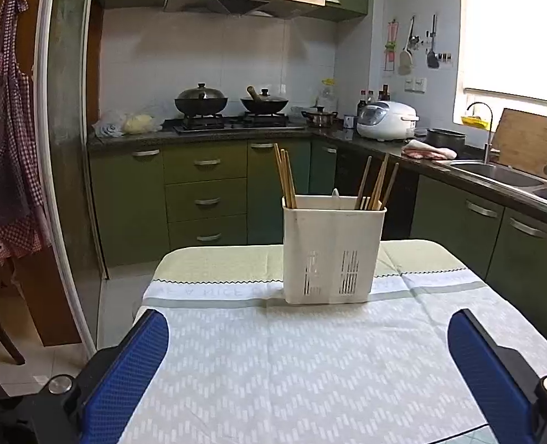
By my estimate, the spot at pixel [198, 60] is 210.7 centimeters from the camera.
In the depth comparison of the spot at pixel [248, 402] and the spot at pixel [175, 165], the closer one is the spot at pixel [248, 402].
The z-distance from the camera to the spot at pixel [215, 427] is 30.8 centimeters.
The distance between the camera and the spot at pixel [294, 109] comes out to 244.9 centimeters.
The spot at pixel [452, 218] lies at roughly 110.8 centimeters from the camera.
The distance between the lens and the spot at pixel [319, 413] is 32.8 centimeters.
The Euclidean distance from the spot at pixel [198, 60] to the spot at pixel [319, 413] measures 228.0 centimeters.
